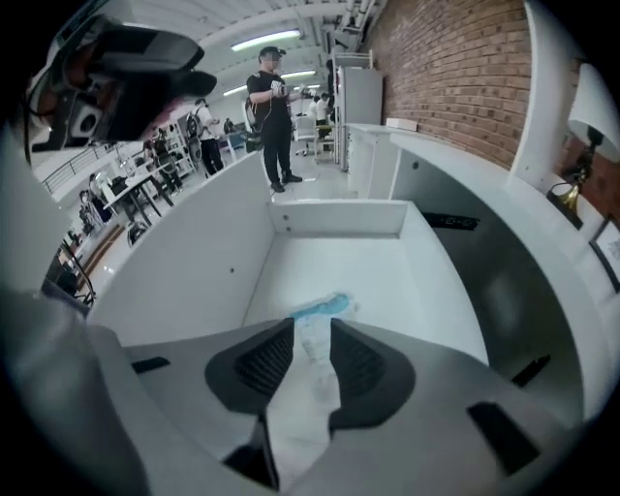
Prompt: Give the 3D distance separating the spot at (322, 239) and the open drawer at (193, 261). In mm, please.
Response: 234

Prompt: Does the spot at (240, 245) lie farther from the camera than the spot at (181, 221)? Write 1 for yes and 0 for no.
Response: 1

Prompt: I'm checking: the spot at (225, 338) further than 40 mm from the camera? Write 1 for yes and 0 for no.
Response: 1

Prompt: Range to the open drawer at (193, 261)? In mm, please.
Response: 125

